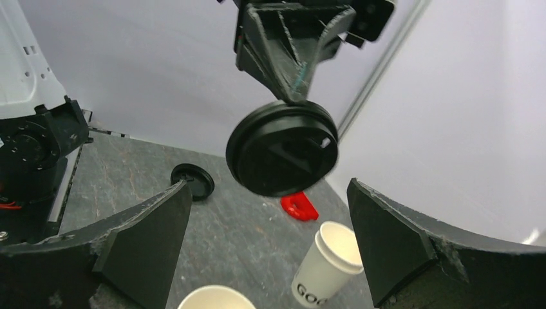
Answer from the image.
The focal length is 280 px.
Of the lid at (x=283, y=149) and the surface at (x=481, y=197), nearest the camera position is the lid at (x=283, y=149).
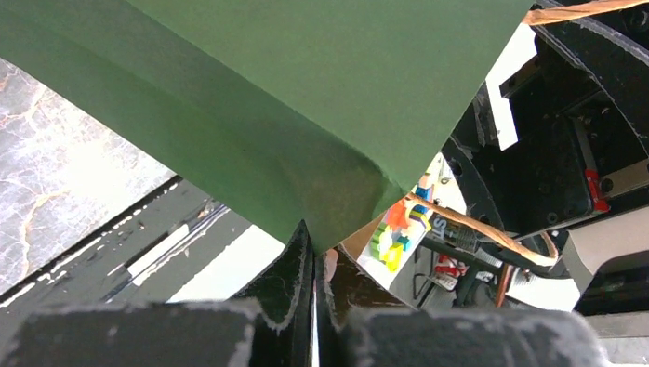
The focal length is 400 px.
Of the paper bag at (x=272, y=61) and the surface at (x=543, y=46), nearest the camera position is the paper bag at (x=272, y=61).
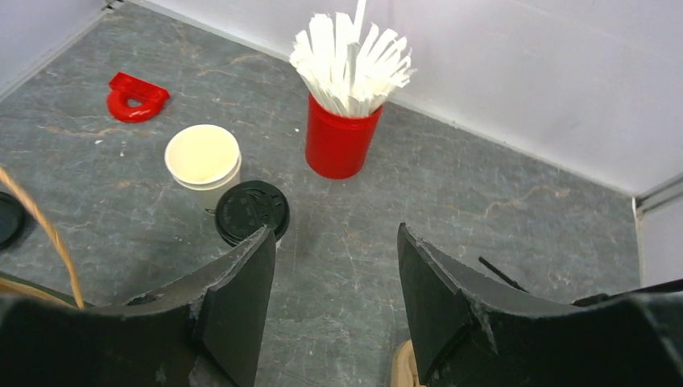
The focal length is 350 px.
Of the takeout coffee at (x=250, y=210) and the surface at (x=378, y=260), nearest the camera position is the takeout coffee at (x=250, y=210).
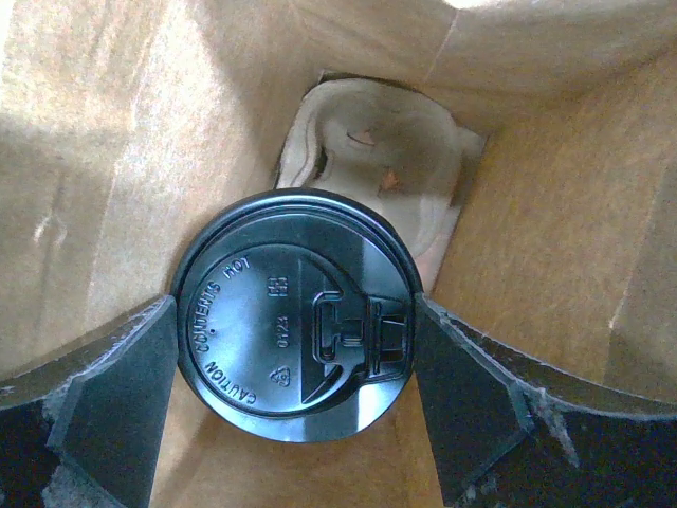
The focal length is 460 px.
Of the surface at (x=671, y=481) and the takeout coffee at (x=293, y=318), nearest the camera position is the surface at (x=671, y=481).
